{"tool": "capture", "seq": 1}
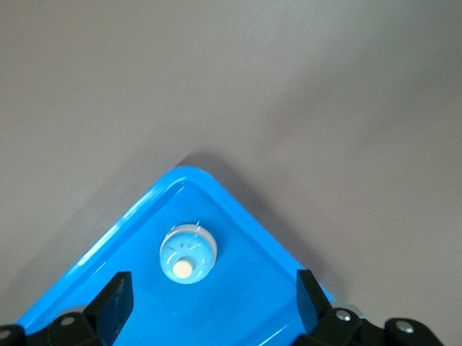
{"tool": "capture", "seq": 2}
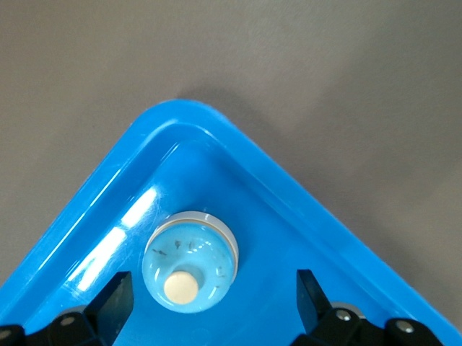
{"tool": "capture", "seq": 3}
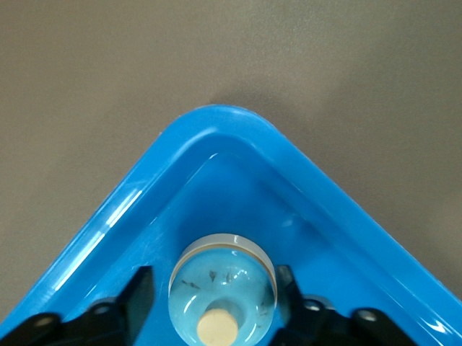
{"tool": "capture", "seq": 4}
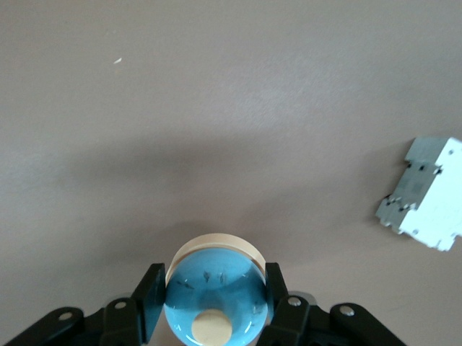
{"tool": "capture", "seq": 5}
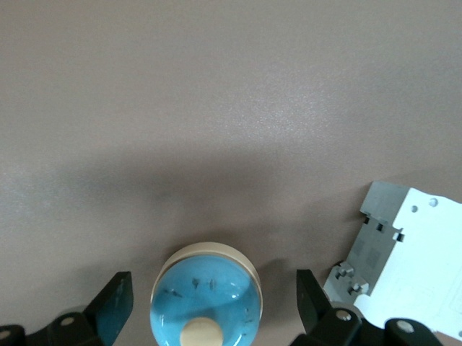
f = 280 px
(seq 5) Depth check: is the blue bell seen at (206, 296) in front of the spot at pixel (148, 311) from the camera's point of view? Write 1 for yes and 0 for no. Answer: 1
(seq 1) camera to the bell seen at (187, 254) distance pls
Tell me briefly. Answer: Maybe 0.289 m.
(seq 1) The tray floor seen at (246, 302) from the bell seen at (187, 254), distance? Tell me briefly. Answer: Straight line: 0.112 m.
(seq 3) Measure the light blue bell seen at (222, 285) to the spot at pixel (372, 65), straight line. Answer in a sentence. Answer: It's about 0.143 m.
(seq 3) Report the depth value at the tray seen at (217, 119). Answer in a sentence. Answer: I'd say 0.131 m.
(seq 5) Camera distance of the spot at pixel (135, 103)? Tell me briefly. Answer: 0.159 m.
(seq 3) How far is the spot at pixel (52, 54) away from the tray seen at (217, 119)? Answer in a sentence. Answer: The distance is about 0.113 m.
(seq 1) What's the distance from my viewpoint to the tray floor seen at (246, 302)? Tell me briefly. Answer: Somewhere near 0.341 m.
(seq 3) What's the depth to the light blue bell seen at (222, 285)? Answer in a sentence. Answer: The depth is 0.137 m.
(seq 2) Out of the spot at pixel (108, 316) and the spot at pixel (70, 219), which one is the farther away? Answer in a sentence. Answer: The spot at pixel (70, 219) is further away.
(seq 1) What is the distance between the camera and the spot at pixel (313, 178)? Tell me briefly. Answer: Maybe 0.308 m.
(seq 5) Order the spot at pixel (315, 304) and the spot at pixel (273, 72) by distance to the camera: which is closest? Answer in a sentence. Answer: The spot at pixel (315, 304) is closest.
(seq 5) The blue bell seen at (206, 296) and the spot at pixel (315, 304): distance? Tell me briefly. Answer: Close to 0.050 m.
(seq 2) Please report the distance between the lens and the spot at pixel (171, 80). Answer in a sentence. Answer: The spot at pixel (171, 80) sits about 0.183 m away.
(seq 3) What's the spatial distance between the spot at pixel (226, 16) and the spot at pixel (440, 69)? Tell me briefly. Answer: About 0.122 m.
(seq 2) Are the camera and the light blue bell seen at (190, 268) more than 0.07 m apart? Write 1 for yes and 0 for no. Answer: 1
